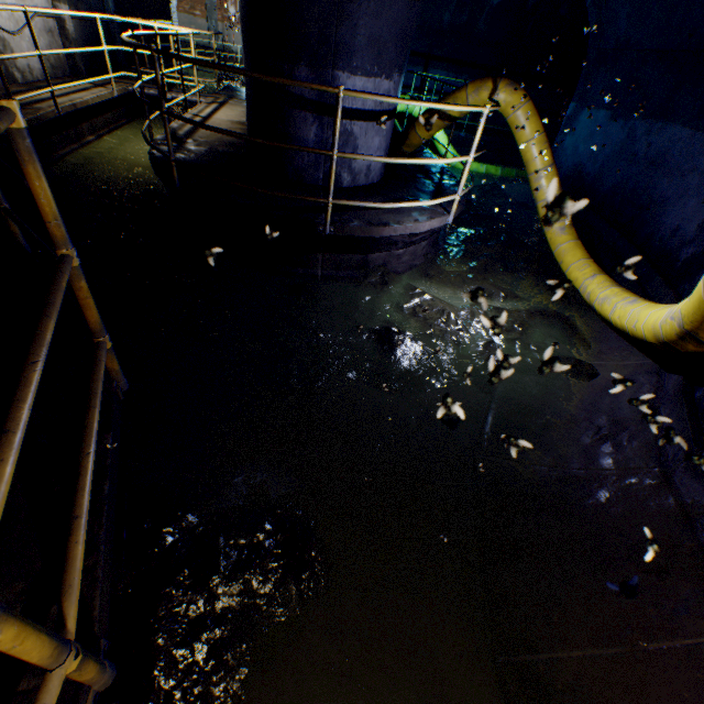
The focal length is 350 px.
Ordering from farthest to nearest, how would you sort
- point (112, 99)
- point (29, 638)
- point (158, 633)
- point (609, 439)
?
1. point (112, 99)
2. point (609, 439)
3. point (158, 633)
4. point (29, 638)

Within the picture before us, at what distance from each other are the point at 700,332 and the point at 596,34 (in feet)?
27.7

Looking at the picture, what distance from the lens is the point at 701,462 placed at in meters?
0.49

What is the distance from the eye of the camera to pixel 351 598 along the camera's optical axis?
2.16m

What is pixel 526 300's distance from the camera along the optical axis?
4.95m

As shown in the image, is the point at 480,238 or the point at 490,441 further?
the point at 480,238

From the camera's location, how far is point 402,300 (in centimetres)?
446

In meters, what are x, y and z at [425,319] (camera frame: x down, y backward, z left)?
(-0.38, -4.09, -0.85)

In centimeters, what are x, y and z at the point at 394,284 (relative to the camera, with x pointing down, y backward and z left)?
(-91, -475, -57)

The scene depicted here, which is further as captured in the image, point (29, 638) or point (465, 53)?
point (465, 53)

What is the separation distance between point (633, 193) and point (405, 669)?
7.92 m

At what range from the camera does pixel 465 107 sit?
3.69m

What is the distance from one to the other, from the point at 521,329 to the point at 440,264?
5.55ft

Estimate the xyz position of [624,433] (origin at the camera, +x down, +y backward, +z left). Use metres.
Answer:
(0.71, -3.03, -2.34)

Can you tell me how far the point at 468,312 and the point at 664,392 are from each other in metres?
2.01

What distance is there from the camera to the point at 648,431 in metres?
2.97

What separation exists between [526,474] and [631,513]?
2.27 feet

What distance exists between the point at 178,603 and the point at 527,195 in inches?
403

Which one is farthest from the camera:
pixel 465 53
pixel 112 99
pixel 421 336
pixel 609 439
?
pixel 465 53

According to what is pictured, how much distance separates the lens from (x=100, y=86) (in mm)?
8008

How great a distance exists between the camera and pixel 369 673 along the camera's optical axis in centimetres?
191

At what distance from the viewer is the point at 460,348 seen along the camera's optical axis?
3932mm

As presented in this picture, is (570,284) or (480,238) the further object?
(480,238)
